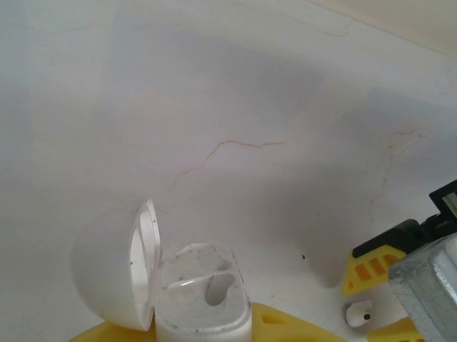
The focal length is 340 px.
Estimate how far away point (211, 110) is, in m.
0.299
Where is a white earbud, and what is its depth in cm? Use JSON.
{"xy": [360, 313], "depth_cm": 24.5}
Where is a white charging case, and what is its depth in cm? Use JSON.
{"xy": [200, 311], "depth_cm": 6.7}
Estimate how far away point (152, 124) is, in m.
0.265
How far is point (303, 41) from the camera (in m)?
0.428
